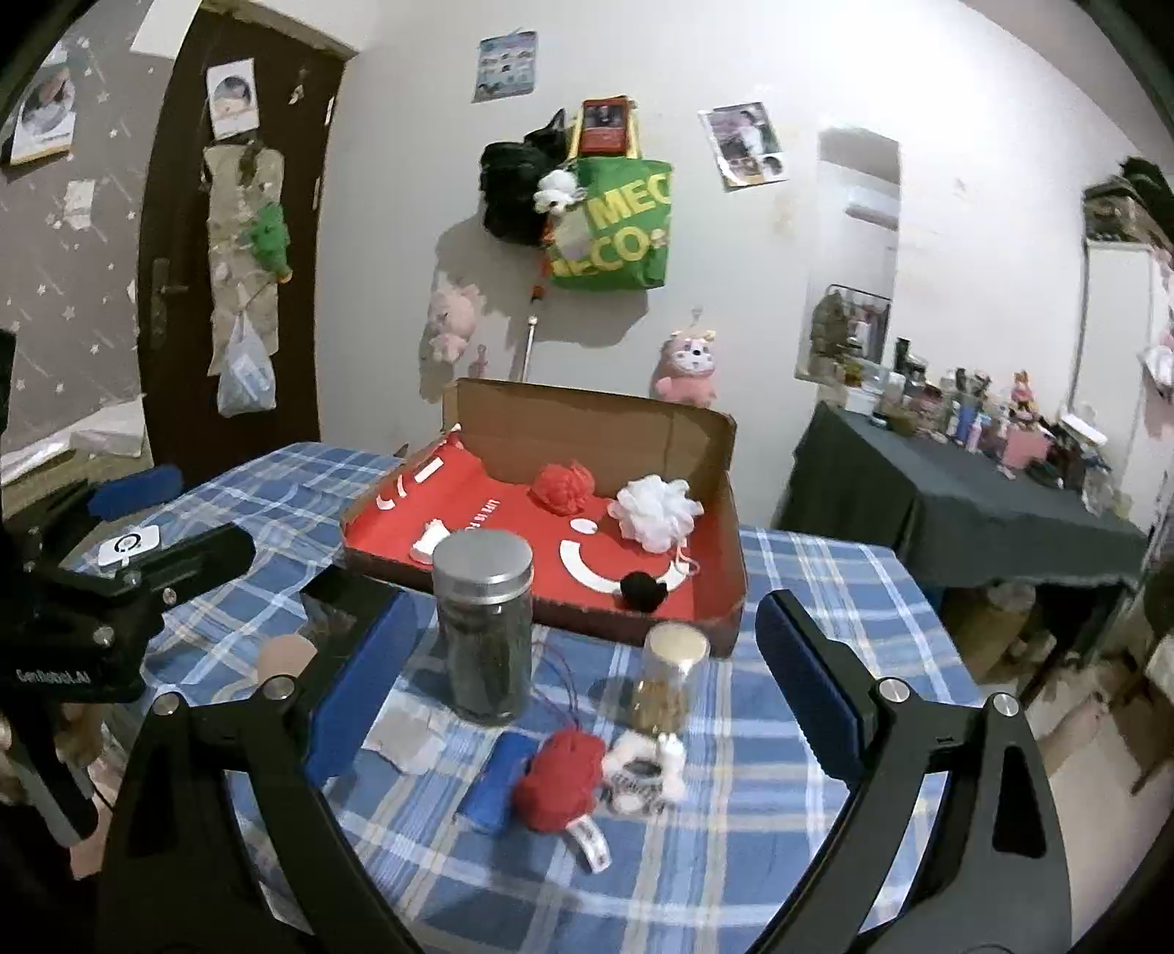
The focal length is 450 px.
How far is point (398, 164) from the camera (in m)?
1.253
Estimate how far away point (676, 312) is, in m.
1.293
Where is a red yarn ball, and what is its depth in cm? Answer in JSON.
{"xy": [558, 778], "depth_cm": 21.1}
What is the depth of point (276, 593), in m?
0.344
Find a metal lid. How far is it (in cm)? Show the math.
Location: (484, 559)
Edge pixels: (432, 566), (532, 566)
Size in pixels = 532 − 432 = 100 px
True size ≈ 5.4 cm
Distance = focal length × true size / size in pixels = 450 × 5.4 / 100 = 24.3 cm
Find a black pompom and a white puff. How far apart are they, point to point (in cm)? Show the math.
Black pompom: at (641, 589), depth ≈ 38.3 cm
White puff: at (656, 511), depth ≈ 48.4 cm
Difference across the image ≈ 6.6 cm
Depth difference = 48.4 − 38.3 = 10.1 cm
Straight-line distance = √(difference across the image² + depth difference²) = √(6.6² + 10.1²) = 12.1 cm
